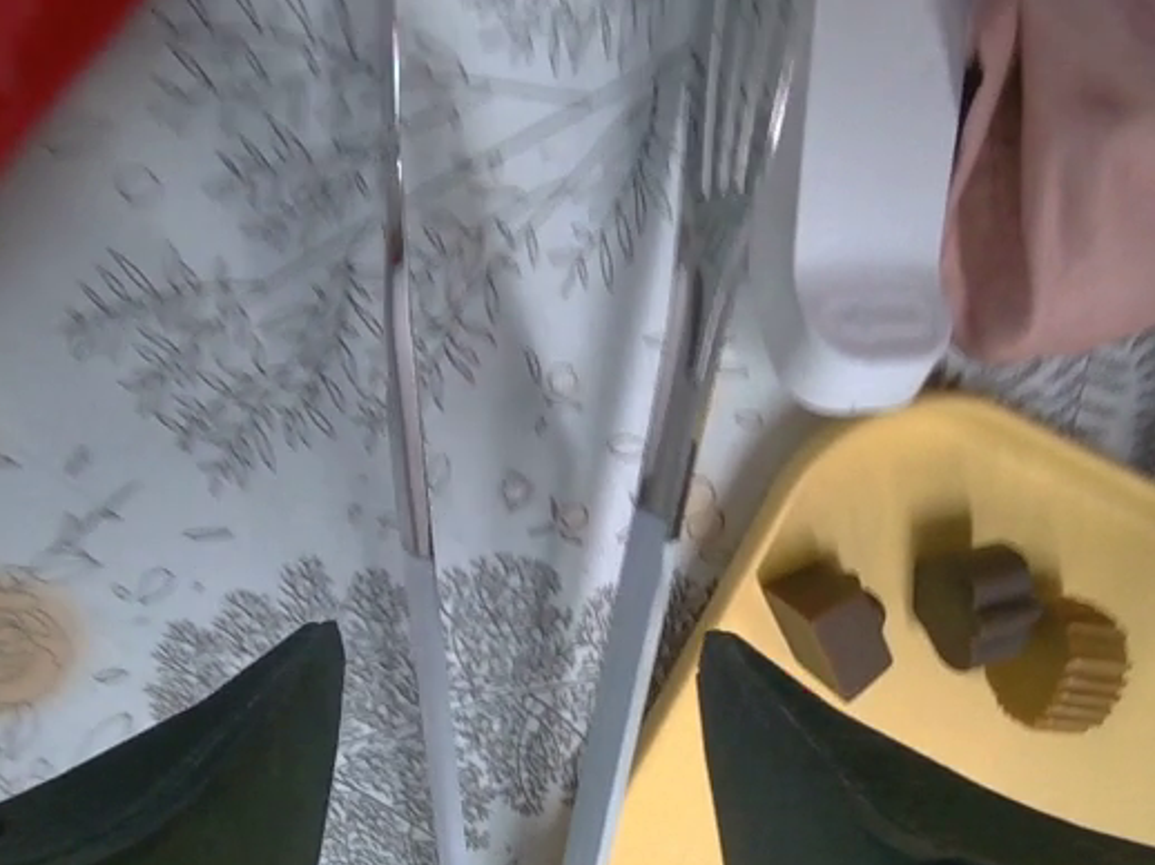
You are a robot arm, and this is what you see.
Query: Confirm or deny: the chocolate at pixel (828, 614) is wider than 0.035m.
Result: nope
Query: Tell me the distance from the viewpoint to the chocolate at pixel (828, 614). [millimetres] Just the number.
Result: 195
